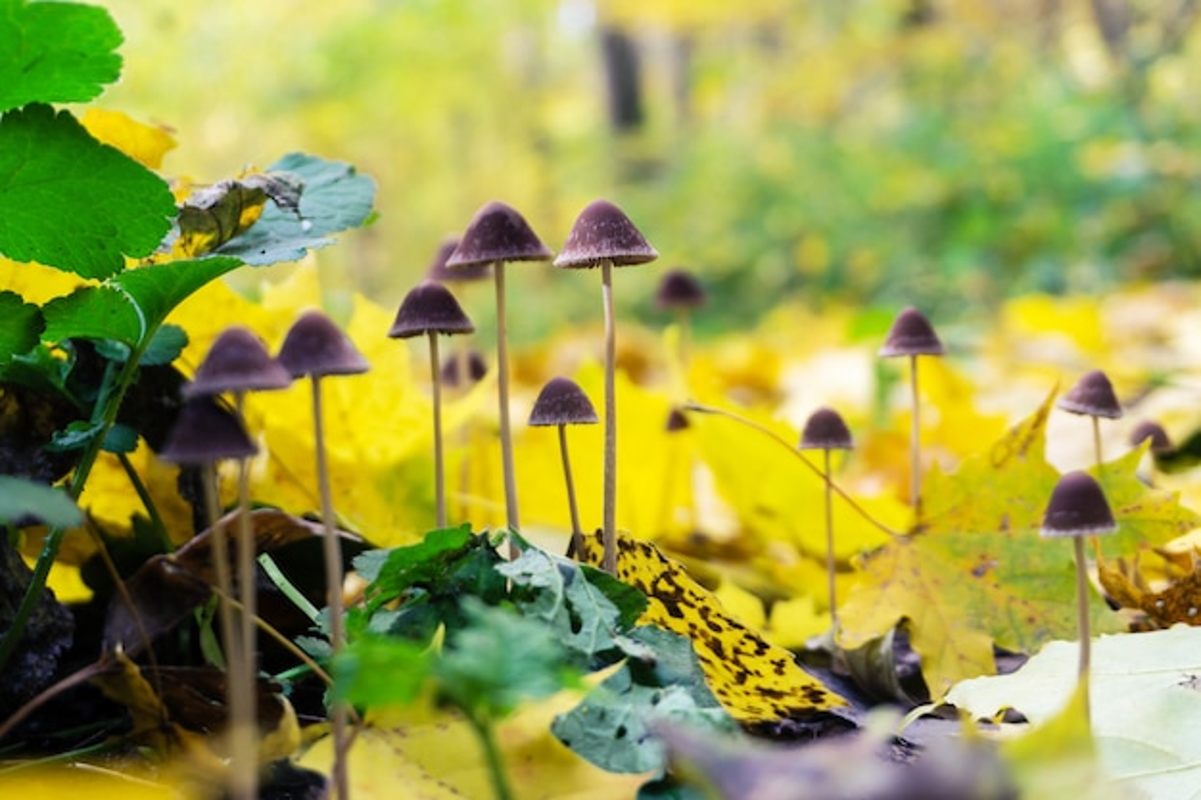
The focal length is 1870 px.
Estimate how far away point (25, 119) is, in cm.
44.6
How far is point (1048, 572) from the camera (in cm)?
57.1
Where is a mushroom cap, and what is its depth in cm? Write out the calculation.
Pixel: (497, 238)
Endpoints: (459, 242), (536, 235)
Size in the image = √((536 - 459)² + (242 - 235)²) = 77 px
Actual size ≈ 2.0 cm
Distance from the camera = focal length × actual size / size in the image = 1870 × 2.0 / 77 = 48.6 cm
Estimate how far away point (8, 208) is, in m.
0.454
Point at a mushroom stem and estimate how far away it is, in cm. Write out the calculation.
Pixel: (609, 426)
Endpoints: (609, 261), (612, 572)
Size in the image = √((612 - 609)² + (572 - 261)²) = 311 px
Actual size ≈ 8.0 cm
Distance from the camera = focal length × actual size / size in the image = 1870 × 8.0 / 311 = 48.1 cm
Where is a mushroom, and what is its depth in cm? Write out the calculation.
Pixel: (605, 254)
Endpoints: (605, 200), (612, 572)
Size in the image = √((612 - 605)² + (572 - 200)²) = 372 px
Actual size ≈ 9.5 cm
Distance from the camera = focal length × actual size / size in the image = 1870 × 9.5 / 372 = 47.8 cm
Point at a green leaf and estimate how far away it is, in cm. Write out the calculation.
Pixel: (641, 705)
Endpoints: (576, 751), (699, 666)
Size in the image = √((699 - 576)² + (751 - 666)²) = 150 px
Actual size ≈ 3.3 cm
Distance from the camera = focal length × actual size / size in the image = 1870 × 3.3 / 150 = 41.1 cm
